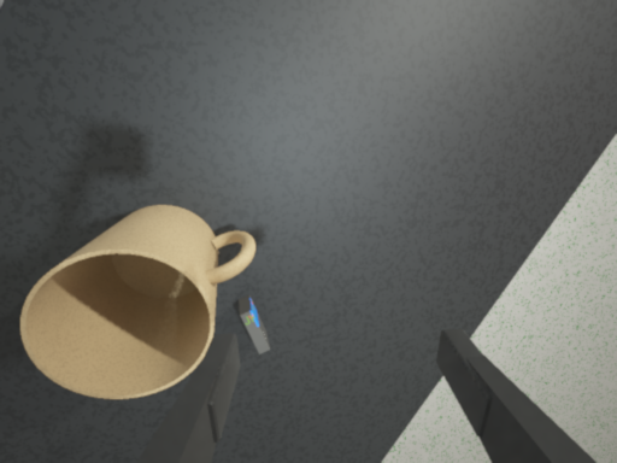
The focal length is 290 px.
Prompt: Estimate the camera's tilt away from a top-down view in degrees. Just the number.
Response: 22

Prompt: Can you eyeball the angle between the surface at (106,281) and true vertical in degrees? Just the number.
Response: 0

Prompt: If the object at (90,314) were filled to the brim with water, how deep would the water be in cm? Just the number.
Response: 11.7

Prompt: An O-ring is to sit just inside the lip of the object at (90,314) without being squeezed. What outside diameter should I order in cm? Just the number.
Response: 9.0

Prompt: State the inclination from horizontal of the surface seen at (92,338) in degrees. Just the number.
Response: 90

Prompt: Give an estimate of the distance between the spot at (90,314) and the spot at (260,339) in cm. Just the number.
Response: 14.3

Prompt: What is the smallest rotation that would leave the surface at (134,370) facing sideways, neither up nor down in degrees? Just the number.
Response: 0

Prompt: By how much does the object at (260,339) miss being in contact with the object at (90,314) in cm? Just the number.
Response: 3.7

